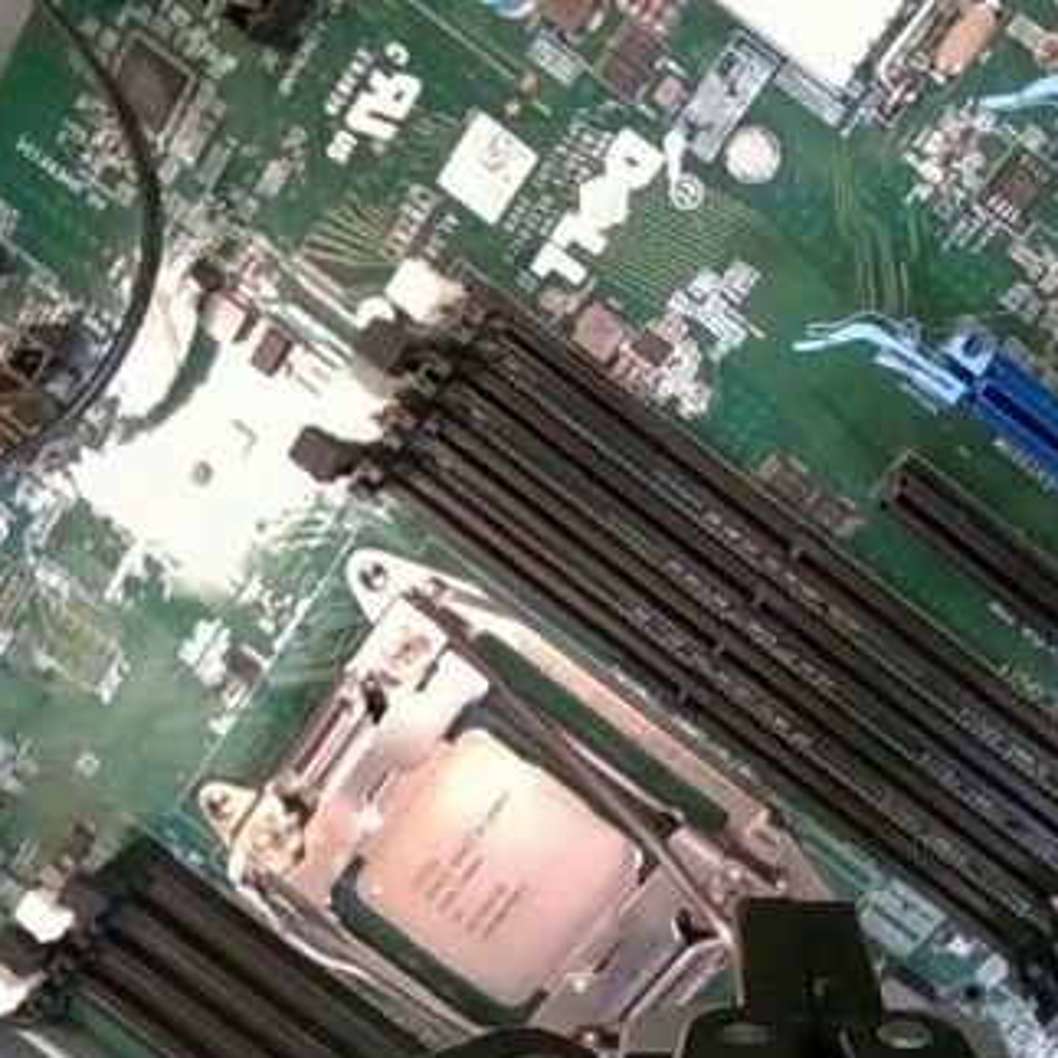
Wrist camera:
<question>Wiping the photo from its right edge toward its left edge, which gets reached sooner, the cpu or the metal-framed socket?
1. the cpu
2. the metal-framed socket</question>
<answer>1</answer>
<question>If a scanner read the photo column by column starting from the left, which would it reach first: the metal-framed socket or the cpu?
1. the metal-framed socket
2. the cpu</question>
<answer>1</answer>
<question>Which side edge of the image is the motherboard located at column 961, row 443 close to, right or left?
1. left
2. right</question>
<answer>2</answer>
